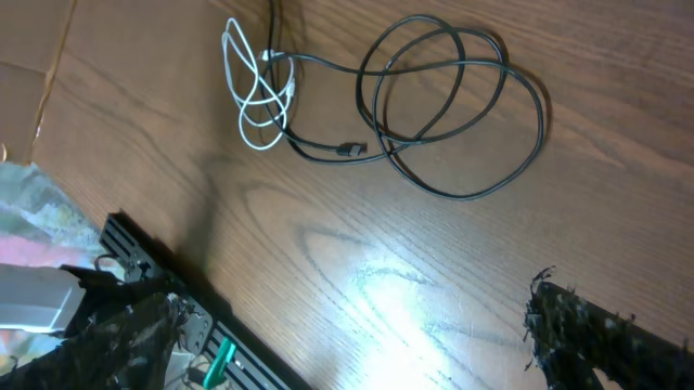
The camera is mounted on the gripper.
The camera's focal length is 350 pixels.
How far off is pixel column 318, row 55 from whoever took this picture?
Looks like 44.4cm.
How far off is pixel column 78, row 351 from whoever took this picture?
Looks like 6.4cm.
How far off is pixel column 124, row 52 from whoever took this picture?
Looks like 63.4cm.
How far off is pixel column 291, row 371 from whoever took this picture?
Looks like 45.1cm.
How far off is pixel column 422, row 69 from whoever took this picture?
Looks like 38.2cm.
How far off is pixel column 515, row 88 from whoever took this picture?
Looks like 34.0cm.
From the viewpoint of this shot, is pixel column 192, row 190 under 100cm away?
Yes.
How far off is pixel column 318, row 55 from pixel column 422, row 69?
My estimate is 13.9cm.
